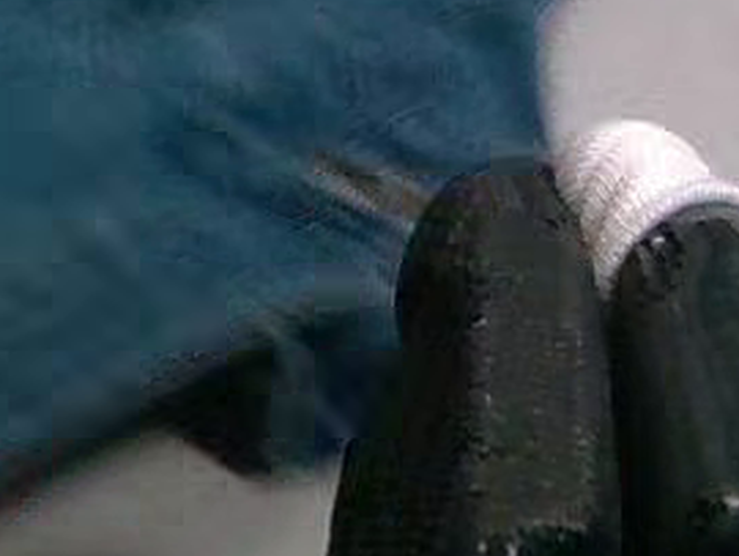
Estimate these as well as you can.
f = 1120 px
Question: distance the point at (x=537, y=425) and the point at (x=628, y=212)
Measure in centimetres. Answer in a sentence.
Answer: In the real scene, the point at (x=537, y=425) and the point at (x=628, y=212) are separated by 2.2 centimetres, point to point.

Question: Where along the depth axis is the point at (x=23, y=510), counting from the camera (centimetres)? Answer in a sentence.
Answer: In this image, the depth of the point at (x=23, y=510) is roughly 20.1 centimetres.

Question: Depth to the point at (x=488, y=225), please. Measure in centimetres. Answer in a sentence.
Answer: The distance from the camera to the point at (x=488, y=225) is 7.7 centimetres.

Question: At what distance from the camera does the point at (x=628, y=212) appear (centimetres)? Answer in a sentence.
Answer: Measured from the camera, the point at (x=628, y=212) is 7.8 centimetres away.

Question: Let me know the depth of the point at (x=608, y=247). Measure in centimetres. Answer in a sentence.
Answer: Along the camera's viewing axis, the point at (x=608, y=247) is 7.5 centimetres out.

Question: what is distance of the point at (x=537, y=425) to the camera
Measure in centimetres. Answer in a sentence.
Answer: Looking through the camera, the point at (x=537, y=425) is about 6.3 centimetres away.

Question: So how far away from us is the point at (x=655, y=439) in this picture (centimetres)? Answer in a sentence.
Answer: In this image, the depth of the point at (x=655, y=439) is roughly 6.4 centimetres.

